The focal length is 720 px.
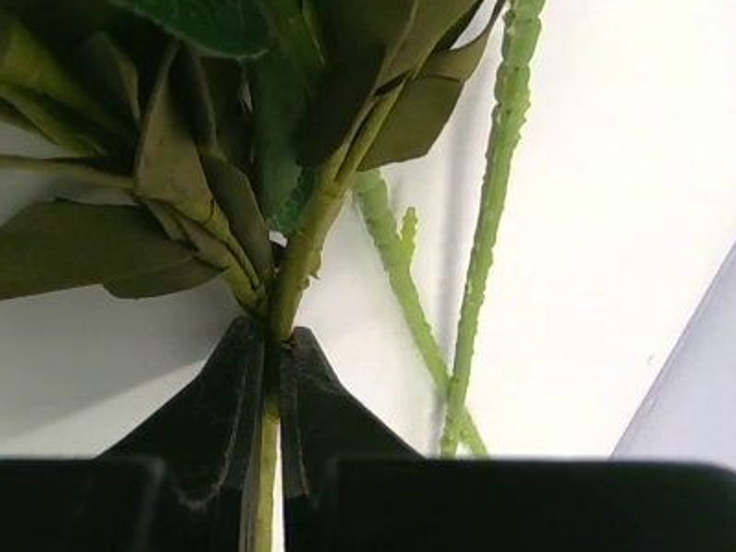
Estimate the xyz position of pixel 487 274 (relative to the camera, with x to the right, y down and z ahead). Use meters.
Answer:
(0.032, -0.001, 0.199)

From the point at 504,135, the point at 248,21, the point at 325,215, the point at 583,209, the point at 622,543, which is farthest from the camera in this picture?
the point at 583,209

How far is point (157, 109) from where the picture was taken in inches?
3.72

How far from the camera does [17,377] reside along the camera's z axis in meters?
0.113

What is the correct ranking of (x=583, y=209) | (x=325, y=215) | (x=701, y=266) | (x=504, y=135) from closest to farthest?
(x=325, y=215), (x=504, y=135), (x=583, y=209), (x=701, y=266)

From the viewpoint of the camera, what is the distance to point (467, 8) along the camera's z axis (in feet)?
0.362

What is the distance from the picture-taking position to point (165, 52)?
95mm

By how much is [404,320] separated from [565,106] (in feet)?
0.211

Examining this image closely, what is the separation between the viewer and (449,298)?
0.193 meters

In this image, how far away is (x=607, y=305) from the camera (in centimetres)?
27.7

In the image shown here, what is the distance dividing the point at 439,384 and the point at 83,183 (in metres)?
0.143

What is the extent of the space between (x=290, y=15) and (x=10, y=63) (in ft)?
0.120

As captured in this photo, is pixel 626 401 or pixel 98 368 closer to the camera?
pixel 98 368

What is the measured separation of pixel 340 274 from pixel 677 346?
28.4cm

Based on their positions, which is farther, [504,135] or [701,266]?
[701,266]

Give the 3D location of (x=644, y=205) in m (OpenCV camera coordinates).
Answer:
(0.088, -0.023, 0.243)

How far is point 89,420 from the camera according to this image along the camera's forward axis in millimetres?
131

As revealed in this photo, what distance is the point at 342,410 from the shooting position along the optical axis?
0.313 feet

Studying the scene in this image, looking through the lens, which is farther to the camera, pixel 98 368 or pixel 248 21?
pixel 98 368

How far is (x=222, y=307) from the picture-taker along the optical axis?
13.8 centimetres

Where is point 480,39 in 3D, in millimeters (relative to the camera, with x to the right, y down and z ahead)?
(19, -42, 128)
